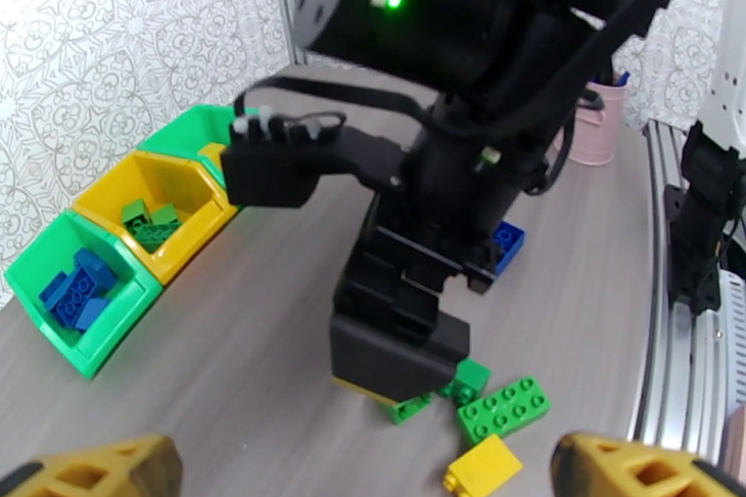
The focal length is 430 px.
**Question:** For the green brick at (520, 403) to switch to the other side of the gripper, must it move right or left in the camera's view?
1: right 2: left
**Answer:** 2

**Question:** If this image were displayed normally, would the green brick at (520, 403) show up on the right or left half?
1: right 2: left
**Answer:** 1

